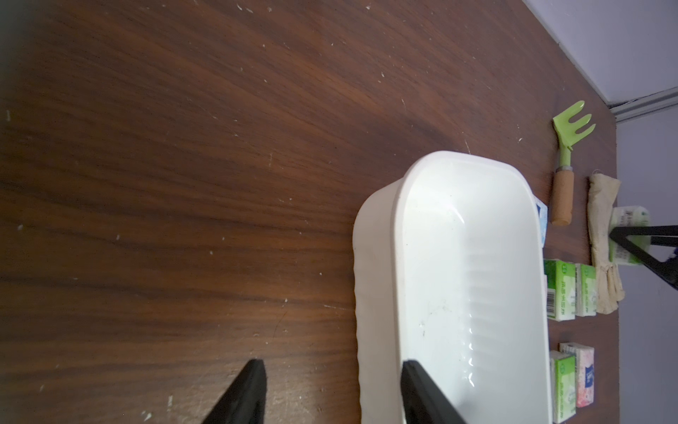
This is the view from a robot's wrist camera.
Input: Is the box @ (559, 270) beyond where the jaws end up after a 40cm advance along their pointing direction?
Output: no
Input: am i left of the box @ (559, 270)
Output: yes
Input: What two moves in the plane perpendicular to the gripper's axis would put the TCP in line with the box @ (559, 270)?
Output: 29.3cm to the right / 10.2cm down
